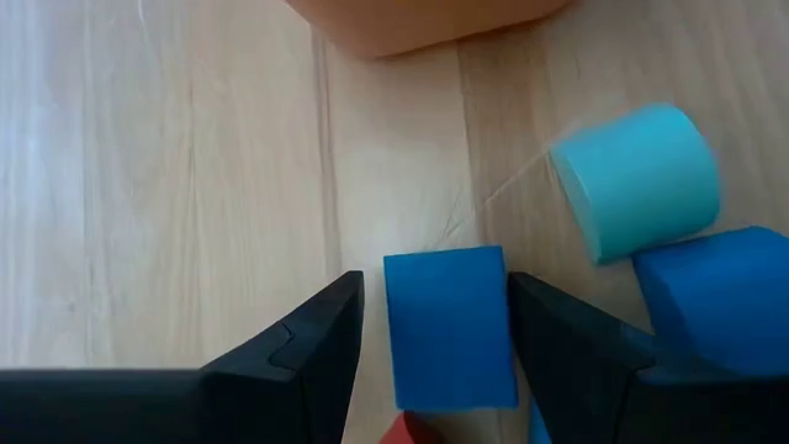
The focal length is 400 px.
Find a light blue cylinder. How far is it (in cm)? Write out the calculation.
Pixel: (636, 181)
Endpoints: (616, 118), (665, 245)
Apparent size = √((665 - 616)² + (245 - 118)²) = 136 px
Actual size ≈ 3.5 cm
Distance = focal length · actual size / apparent size = 400 · 3.5 / 136 = 10.3 cm
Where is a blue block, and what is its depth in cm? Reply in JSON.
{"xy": [449, 323], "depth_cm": 10.0}
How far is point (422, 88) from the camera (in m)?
0.128
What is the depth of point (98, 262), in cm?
14.2
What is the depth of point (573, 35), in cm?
12.1
